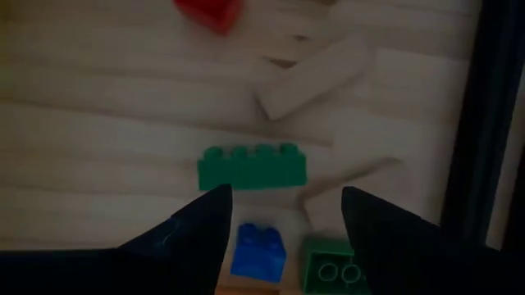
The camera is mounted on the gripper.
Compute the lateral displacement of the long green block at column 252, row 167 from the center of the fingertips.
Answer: left by 2 centimeters
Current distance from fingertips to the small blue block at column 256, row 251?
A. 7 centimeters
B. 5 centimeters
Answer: A
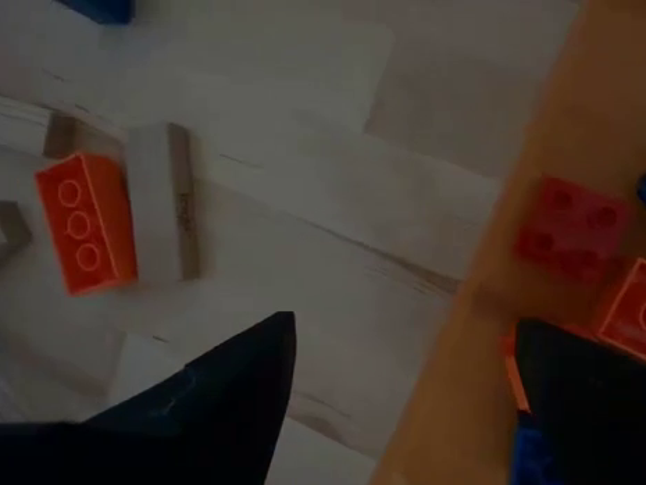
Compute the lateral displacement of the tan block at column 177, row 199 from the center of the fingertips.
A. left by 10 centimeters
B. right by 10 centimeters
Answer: A
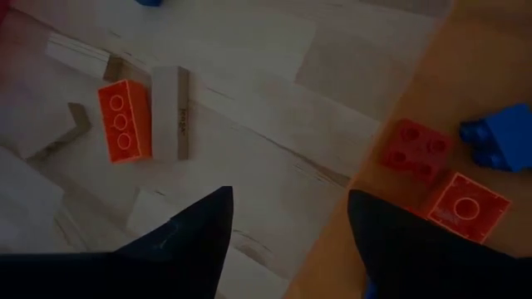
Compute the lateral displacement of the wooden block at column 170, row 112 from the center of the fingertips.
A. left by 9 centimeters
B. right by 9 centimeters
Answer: A
